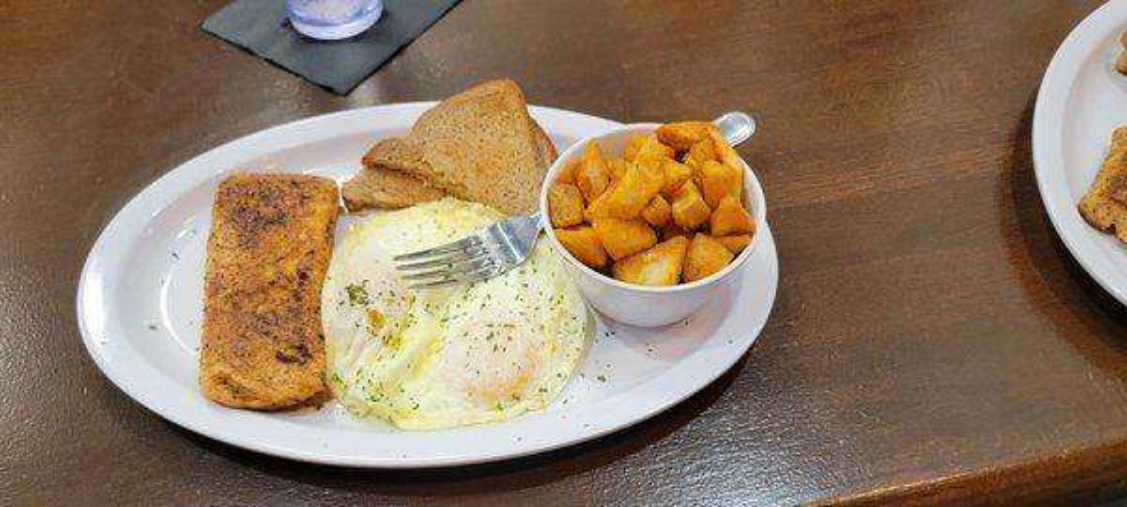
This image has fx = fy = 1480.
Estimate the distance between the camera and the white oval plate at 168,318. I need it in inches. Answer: 28
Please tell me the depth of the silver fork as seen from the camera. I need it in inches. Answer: 28
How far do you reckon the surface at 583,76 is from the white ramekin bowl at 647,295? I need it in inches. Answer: 9
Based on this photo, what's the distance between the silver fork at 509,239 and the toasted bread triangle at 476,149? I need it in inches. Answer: 3
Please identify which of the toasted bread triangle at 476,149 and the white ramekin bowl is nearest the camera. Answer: white ramekin bowl
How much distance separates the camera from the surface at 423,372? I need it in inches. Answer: 26
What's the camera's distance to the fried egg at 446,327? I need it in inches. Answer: 26
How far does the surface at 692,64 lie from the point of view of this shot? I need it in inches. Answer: 33
